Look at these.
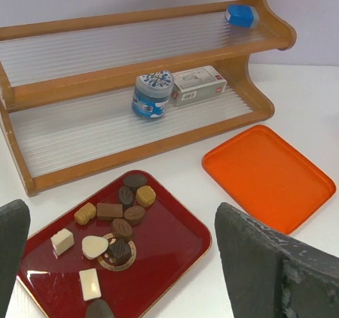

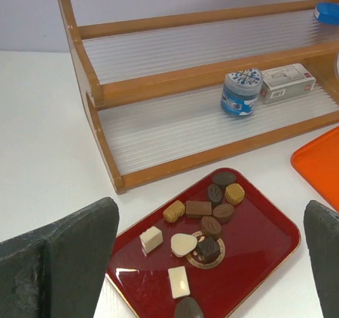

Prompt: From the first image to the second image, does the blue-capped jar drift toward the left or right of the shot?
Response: right

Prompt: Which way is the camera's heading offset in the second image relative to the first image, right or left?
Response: left

